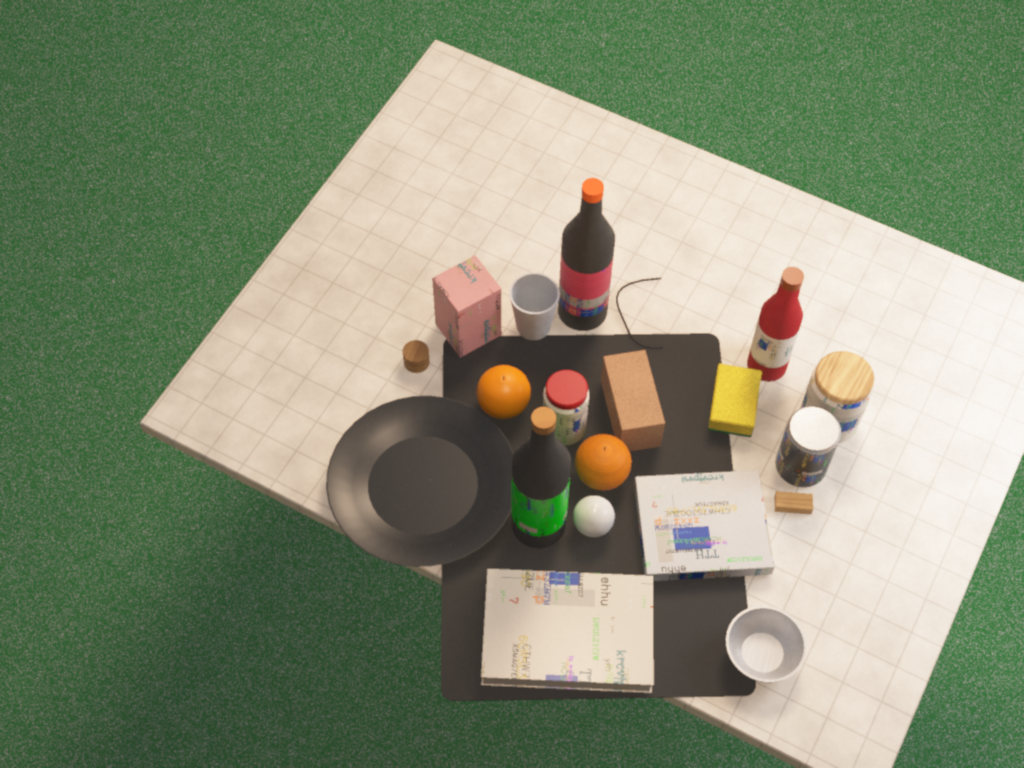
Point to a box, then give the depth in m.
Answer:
(632, 400), 2.089 m

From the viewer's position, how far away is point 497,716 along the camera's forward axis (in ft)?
8.86

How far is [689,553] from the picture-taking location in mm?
2017

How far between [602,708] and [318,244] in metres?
1.01

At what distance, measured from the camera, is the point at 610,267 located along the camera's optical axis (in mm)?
2123

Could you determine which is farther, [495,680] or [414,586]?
[414,586]

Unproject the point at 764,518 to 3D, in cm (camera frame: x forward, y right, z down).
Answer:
(204.5, 34.8, 18.5)

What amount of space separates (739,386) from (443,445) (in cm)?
43.6

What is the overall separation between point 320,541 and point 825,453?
1.19 m

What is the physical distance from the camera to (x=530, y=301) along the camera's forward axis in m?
2.22

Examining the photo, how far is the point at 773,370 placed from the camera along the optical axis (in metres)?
2.16

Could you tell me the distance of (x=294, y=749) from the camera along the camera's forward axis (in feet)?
8.75

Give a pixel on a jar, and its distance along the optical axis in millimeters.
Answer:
(841, 389), 2037 millimeters

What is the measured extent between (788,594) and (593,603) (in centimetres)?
27.1

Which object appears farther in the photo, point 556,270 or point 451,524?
point 556,270

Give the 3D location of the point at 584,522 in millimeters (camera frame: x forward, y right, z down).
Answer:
(2018, 99, 188)

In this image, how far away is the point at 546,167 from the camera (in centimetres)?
239.2

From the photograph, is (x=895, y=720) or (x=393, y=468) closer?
(x=895, y=720)

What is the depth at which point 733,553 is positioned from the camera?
6.620 ft
